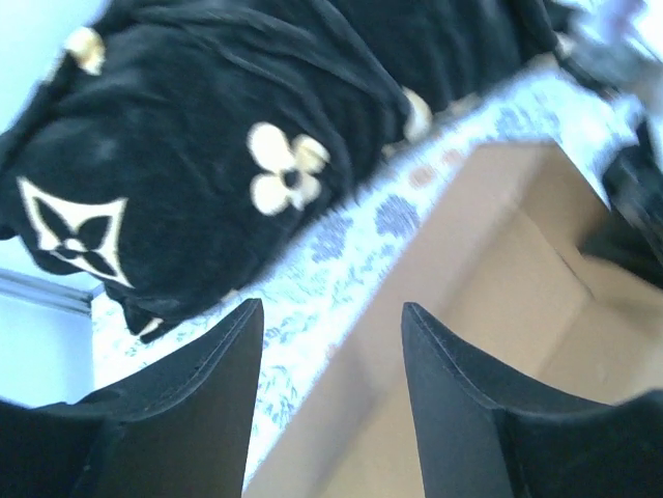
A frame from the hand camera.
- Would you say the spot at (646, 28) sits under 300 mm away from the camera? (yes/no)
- Yes.
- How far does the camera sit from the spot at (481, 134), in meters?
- Its depth is about 0.529 m.
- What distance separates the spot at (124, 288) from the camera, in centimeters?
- That's 55.4 cm.
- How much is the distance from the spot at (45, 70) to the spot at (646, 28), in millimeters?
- 579 mm or so.
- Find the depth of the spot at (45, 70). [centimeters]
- 51.2 cm from the camera.
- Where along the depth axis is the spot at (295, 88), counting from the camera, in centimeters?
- I'd estimate 41.3 cm.
